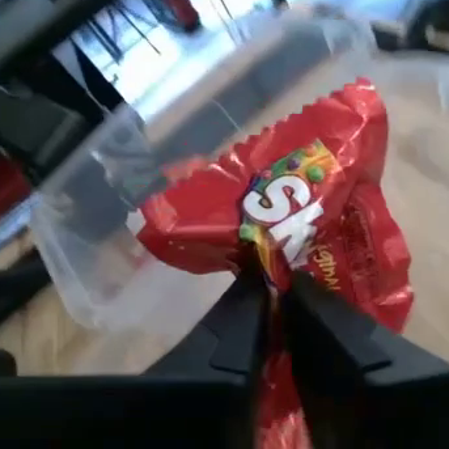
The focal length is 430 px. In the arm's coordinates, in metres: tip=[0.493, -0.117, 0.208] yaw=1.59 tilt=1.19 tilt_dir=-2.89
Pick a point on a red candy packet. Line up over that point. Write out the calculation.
Red candy packet: pixel (297, 220)
Where the gripper would land: (278, 286)
Offset right in the image: about 0.012 m
Offset up in the image: about 0.006 m
Image right, in the arm's axes = (cos(yaw), sin(yaw)) = (cos(1.59), sin(1.59)) = (-0.019, 1.000)
Image up, in the arm's axes = (-sin(yaw), cos(yaw)) = (-1.000, -0.019)
Move = offset right * image right + offset up * image up = 0.012 * (-0.019, 1.000) + 0.006 * (-1.000, -0.019) = (-0.006, 0.012) m
Target = tip + move = (0.493, -0.117) + (-0.006, 0.012) = (0.487, -0.105) m
Length of the move = sqrt((-0.006)^2 + 0.012^2) = 0.013 m
Lined up before moving (within 0.02 m)? 0.013 < 0.02, so yes
